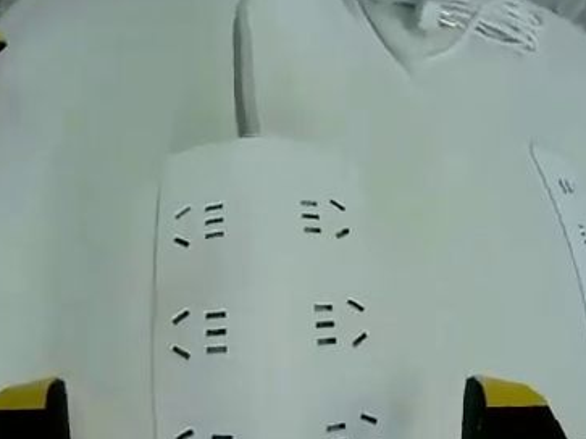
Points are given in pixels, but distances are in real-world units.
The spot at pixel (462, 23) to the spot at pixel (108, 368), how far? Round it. 16 in
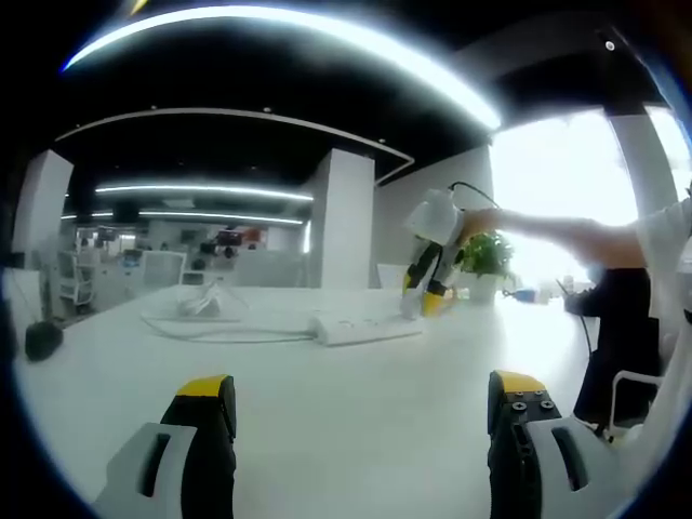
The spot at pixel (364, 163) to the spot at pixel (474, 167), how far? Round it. 64 in
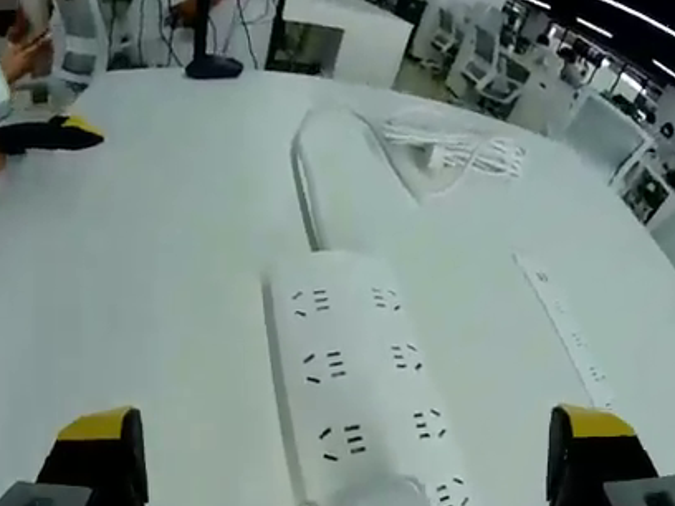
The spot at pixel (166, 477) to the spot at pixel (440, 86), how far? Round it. 146 in
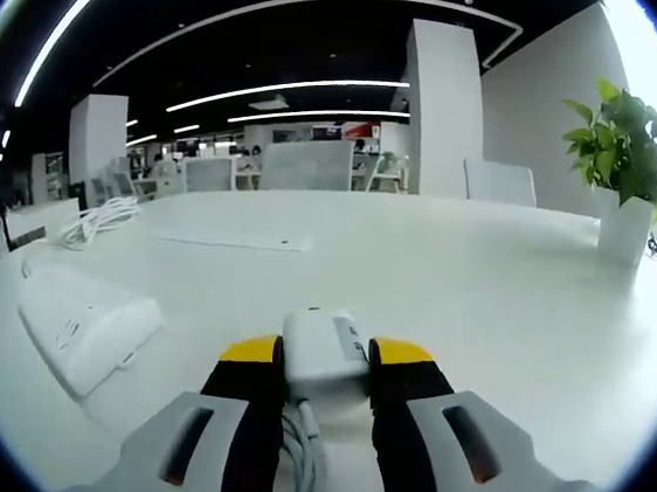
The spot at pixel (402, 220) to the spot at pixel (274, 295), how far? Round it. 13 in
